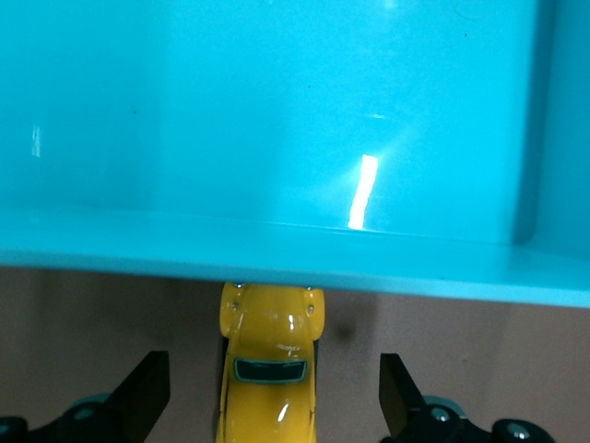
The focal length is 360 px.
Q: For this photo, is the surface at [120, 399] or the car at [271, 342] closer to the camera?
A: the surface at [120, 399]
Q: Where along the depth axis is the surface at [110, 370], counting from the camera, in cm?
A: 17.3cm
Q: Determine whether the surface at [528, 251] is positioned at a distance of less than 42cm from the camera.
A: yes
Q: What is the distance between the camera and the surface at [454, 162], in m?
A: 0.181m
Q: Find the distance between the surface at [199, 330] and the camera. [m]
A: 0.176m
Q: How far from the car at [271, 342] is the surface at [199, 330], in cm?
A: 4.8cm
